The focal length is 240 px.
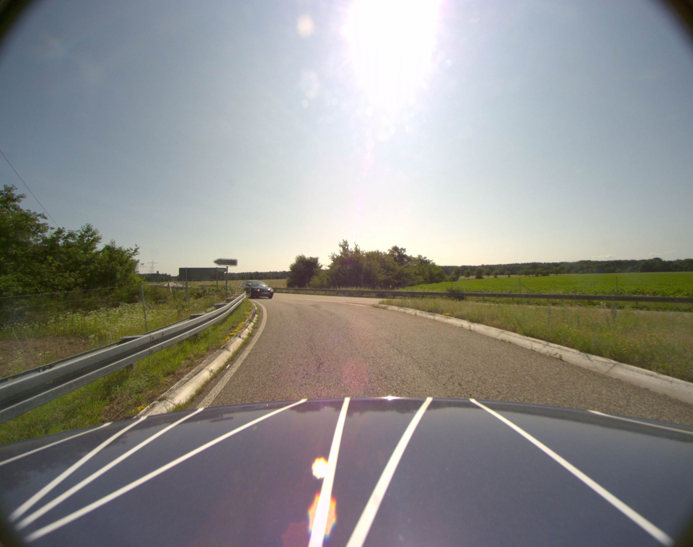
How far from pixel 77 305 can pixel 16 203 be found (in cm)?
646

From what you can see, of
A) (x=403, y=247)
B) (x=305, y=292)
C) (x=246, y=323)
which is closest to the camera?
(x=246, y=323)

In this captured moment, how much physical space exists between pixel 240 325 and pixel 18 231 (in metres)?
13.9

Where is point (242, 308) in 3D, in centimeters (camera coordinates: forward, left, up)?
(1050, 456, -139)

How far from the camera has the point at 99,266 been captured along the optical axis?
1626 centimetres

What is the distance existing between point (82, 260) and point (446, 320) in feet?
70.8

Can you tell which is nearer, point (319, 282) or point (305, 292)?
point (305, 292)

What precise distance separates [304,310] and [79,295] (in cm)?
1360

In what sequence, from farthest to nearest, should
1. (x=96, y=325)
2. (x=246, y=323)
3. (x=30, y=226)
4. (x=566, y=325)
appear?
(x=30, y=226), (x=96, y=325), (x=246, y=323), (x=566, y=325)

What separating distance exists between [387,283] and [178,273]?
29356 millimetres

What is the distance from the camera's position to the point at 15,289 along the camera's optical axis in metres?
11.4

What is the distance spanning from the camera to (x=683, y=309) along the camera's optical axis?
13.6 meters

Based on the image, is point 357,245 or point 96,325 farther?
point 357,245

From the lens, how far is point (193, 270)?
51.9 ft

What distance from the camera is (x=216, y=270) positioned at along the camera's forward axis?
15.8 meters

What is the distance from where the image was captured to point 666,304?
44.3ft

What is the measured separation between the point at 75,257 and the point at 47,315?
5283 millimetres

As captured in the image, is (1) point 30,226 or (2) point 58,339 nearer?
(2) point 58,339

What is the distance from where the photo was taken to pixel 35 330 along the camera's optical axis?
10997 millimetres

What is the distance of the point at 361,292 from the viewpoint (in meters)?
26.8

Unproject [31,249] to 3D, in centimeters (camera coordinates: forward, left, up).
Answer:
(1202, 1564, 132)

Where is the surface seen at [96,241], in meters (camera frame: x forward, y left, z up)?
(16.92, 17.52, 2.44)

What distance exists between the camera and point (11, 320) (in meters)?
11.2
